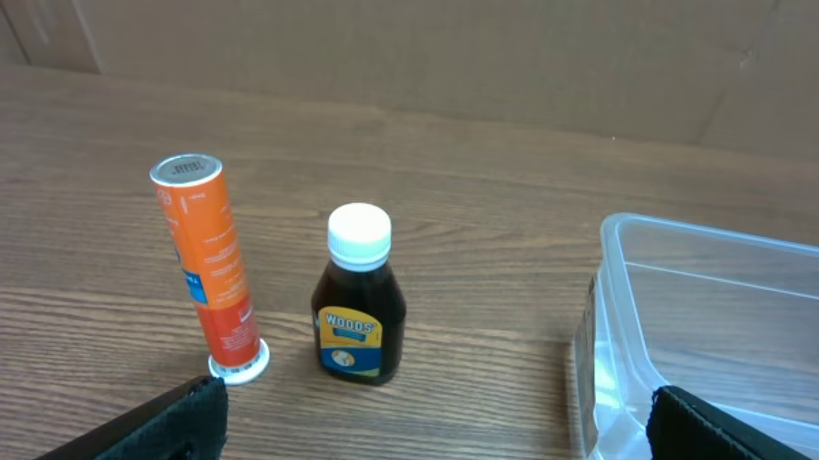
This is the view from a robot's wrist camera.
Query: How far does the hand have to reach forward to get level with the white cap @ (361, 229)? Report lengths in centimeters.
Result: 11.6 cm.
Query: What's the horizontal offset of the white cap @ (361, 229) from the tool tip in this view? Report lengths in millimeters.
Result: 34 mm to the left.
